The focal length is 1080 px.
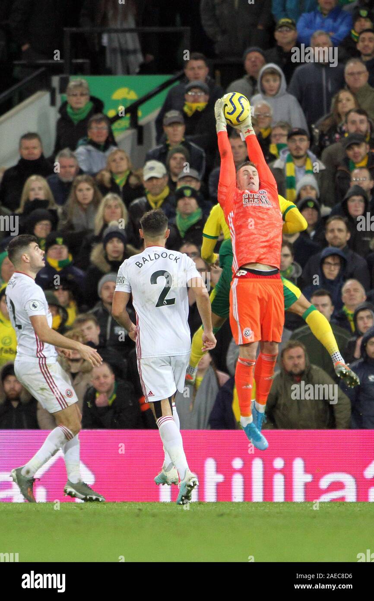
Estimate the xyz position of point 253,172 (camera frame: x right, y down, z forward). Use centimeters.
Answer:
(54, -104, 877)

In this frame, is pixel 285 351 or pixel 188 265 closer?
pixel 188 265

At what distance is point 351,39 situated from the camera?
13805 millimetres

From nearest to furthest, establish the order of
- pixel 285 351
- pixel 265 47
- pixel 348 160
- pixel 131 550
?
1. pixel 131 550
2. pixel 285 351
3. pixel 348 160
4. pixel 265 47

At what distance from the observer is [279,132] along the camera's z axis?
12570 mm

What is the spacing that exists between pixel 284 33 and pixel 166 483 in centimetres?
720

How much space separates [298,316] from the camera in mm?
11281

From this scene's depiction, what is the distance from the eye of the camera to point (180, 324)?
8.07 meters

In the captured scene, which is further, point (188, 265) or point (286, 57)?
point (286, 57)

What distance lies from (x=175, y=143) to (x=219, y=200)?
13.3 ft

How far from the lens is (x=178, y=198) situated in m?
11.9

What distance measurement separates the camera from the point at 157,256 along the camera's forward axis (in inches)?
315

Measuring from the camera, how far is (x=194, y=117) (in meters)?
13.2

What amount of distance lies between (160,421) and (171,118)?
18.4 ft

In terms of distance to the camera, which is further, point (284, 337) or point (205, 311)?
point (284, 337)

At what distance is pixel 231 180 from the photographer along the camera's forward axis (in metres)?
8.80

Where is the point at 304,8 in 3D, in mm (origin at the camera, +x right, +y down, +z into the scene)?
(1540, -3817, 14078)

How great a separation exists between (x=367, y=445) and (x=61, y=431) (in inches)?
121

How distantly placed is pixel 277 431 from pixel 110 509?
7.73ft

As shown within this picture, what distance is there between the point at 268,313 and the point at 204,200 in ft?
12.5

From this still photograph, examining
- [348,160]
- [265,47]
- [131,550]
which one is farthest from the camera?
[265,47]

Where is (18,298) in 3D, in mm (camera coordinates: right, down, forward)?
(-1316, -12, 8398)

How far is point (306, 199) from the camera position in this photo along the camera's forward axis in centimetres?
1170
